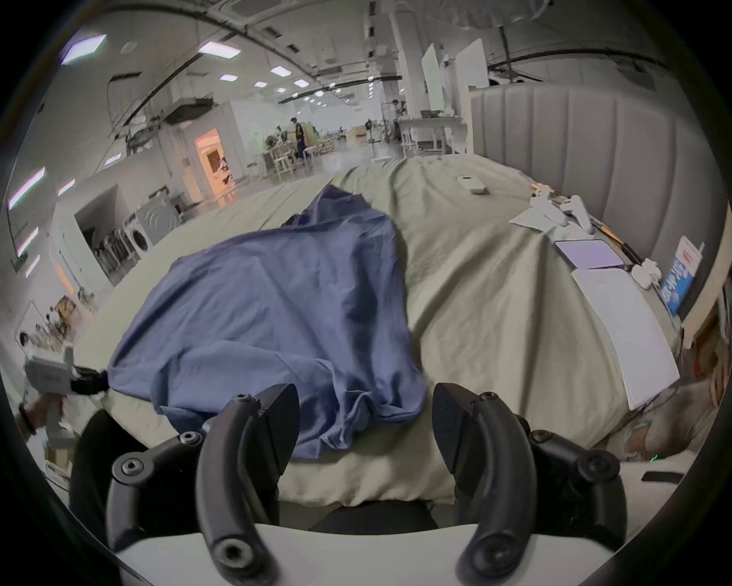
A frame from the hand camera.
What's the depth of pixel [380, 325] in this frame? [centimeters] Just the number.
22.6
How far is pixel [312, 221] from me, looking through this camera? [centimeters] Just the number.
44.3
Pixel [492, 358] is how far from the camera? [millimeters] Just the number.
172
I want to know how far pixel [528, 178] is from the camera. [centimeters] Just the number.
51.2
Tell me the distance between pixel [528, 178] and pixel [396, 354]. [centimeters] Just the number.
73.7
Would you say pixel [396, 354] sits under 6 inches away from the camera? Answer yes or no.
no
